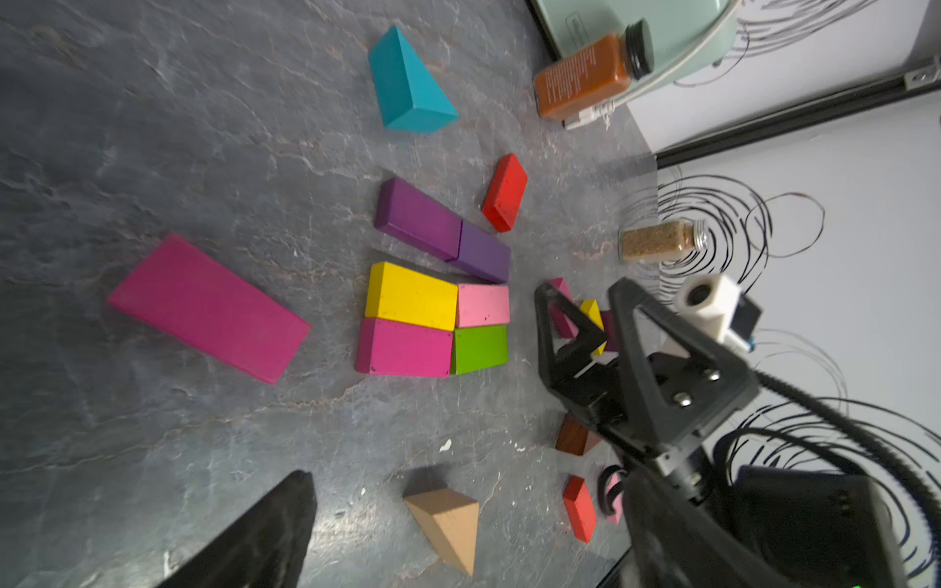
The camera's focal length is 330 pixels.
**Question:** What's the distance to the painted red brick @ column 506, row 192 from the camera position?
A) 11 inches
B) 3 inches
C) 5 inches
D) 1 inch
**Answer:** A)

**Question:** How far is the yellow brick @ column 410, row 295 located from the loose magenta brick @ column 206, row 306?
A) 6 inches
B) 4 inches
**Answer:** B)

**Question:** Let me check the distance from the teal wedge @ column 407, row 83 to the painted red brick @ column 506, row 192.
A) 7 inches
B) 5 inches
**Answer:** B)

